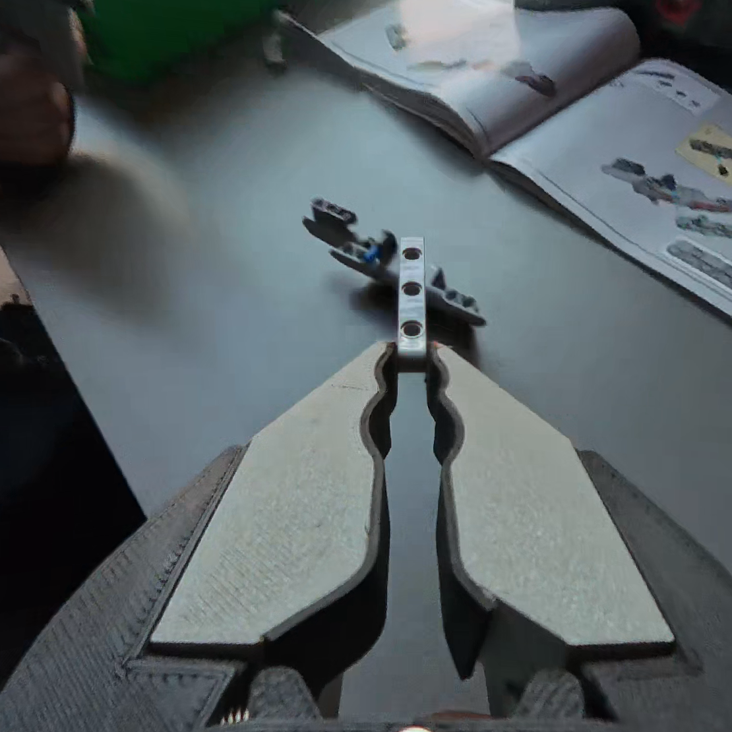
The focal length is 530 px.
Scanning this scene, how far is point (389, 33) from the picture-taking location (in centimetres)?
38.5

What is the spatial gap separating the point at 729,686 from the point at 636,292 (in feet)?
0.669

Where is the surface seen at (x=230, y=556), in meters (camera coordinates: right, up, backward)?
(-0.019, -0.027, -0.075)

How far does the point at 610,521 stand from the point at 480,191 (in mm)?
240

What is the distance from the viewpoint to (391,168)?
0.309 metres

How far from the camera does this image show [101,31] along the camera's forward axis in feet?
1.216

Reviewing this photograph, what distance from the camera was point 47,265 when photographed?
315mm

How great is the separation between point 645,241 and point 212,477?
0.758ft

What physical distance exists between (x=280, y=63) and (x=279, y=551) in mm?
399

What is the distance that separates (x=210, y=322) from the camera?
0.268m

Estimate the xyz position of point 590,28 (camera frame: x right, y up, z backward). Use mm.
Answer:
(132, 194, -310)

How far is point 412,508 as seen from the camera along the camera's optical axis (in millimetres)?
194

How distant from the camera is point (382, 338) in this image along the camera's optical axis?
242 millimetres

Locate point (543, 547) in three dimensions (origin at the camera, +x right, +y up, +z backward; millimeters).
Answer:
(26, -27, -73)

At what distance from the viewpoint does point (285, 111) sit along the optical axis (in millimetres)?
361

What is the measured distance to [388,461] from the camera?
207 millimetres
